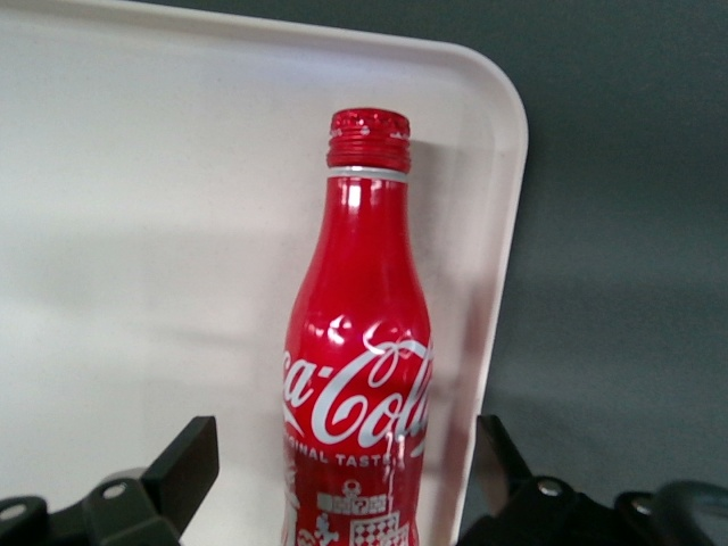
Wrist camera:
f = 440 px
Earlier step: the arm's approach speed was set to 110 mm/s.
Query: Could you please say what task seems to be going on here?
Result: The gripper appears to be getting into position to grasp the red bottle.
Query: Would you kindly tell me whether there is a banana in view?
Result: No, there is no banana in view.
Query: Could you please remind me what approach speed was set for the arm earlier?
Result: The arm's approach speed was set to 110 mm/s.
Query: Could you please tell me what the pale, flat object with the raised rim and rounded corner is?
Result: It is an off-white tray.
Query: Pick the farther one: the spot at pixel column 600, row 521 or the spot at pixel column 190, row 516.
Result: The spot at pixel column 190, row 516.
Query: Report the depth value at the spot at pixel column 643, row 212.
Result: ~18.3 centimetres.
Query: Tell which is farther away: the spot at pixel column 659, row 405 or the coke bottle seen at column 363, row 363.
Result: The spot at pixel column 659, row 405.
